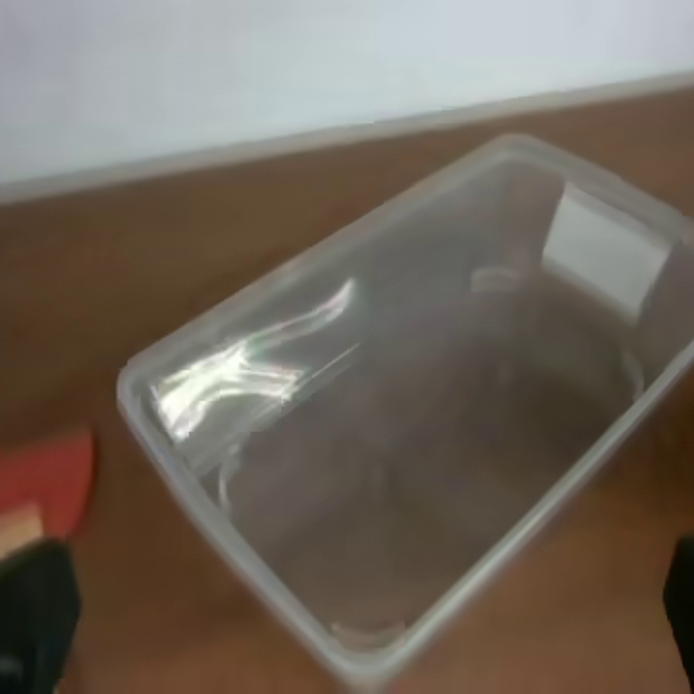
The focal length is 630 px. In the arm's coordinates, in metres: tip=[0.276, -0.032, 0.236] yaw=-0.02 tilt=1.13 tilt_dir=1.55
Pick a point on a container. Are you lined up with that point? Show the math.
Container: at (384, 407)
Going straight down, the gripper lands: below the picture
Offset right in the picture ~ 0.007 m
Offset up in the picture ~ 0.193 m
Picture right, in the arm's axes = (cos(yaw), sin(yaw)) = (cos(-0.02), sin(-0.02)) = (1.000, -0.020)
Picture up, in the arm's axes = (-sin(yaw), cos(yaw)) = (0.020, 1.000)
Move = offset right * picture right + offset up * picture up = 0.007 * (1.000, -0.020) + 0.193 * (0.020, 1.000) = (0.011, 0.193) m
Goal = tip + move = (0.276, -0.032) + (0.011, 0.193) = (0.287, 0.161) m
Distance to move = sqrt(0.011**2 + 0.193**2) = 0.193 m
Lined up (within 0.02 m)? 0.193 >= 0.02, so no
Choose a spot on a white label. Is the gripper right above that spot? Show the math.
White label: at (602, 253)
Going straight down, the gripper lands: below the picture
Offset right in the picture ~ 0.154 m
Offset up in the picture ~ 0.285 m
Picture right, in the arm's axes = (cos(yaw), sin(yaw)) = (cos(-0.02), sin(-0.02)) = (1.000, -0.020)
Picture up, in the arm's axes = (-sin(yaw), cos(yaw)) = (0.020, 1.000)
Move = offset right * picture right + offset up * picture up = 0.154 * (1.000, -0.020) + 0.285 * (0.020, 1.000) = (0.160, 0.282) m
Goal = tip + move = (0.276, -0.032) + (0.160, 0.282) = (0.436, 0.250) m
Distance to move = sqrt(0.160**2 + 0.282**2) = 0.324 m
Lined up (within 0.02 m)? 0.324 >= 0.02, so no
